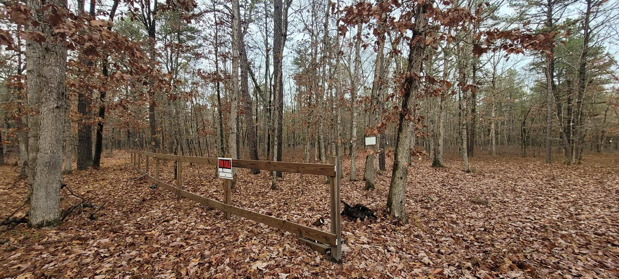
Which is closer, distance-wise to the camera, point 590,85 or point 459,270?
point 459,270

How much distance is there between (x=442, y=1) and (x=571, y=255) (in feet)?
17.0

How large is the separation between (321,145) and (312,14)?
6601mm

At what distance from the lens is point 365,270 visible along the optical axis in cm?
314

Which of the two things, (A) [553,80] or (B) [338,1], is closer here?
(B) [338,1]

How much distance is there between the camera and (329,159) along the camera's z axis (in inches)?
134

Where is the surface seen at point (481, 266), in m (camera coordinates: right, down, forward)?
(2.68, 1.97, 3.29)

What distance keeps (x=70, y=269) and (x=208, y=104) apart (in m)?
21.1

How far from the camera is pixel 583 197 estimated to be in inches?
269

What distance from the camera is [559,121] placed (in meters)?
14.4

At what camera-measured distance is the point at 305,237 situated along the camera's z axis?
3.58 metres

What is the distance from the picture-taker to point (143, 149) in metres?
26.7

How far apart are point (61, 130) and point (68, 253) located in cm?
222

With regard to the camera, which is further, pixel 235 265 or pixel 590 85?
pixel 590 85

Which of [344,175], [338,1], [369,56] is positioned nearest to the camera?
[338,1]

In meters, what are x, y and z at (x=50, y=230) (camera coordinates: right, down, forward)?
(-4.65, 1.64, 3.79)

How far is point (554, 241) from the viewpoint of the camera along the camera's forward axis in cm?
400

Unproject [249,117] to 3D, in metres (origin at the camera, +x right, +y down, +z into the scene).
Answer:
(-2.87, -1.03, 10.14)

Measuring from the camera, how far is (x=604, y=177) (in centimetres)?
958

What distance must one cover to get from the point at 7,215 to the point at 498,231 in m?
10.6

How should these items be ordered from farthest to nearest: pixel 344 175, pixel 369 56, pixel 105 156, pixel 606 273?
1. pixel 105 156
2. pixel 369 56
3. pixel 344 175
4. pixel 606 273

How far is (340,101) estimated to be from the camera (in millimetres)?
10328

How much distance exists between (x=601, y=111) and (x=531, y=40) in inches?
1027
